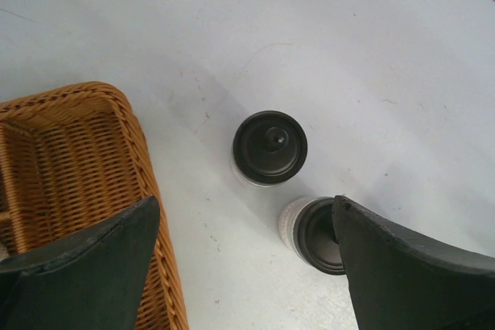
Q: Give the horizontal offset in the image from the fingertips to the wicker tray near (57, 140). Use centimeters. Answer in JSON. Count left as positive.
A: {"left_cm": 21.4}
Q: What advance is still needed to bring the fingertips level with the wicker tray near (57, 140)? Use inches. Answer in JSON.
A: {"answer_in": 6.0}
